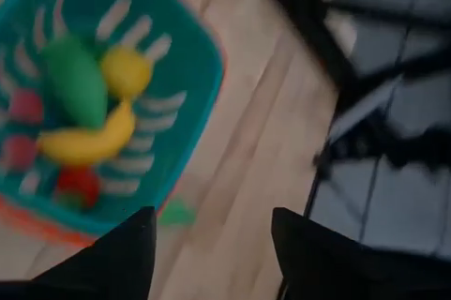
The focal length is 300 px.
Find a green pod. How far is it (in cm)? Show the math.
Position in the image: (73, 71)
Endpoints: (55, 39), (100, 127)
Size in pixels = √((100 − 55)² + (127 − 39)²) = 99 px
True size ≈ 9.1 cm
Distance = focal length × true size ÷ size in pixels = 300 × 9.1 ÷ 99 = 27.6 cm
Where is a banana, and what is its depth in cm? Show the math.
Position in the image: (75, 145)
Endpoints: (49, 156), (134, 122)
Size in pixels = √((134 − 49)² + (156 − 122)²) = 92 px
True size ≈ 8.0 cm
Distance = focal length × true size ÷ size in pixels = 300 × 8.0 ÷ 92 = 26.1 cm
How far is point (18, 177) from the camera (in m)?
0.254
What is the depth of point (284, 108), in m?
0.522
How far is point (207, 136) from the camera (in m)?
0.408
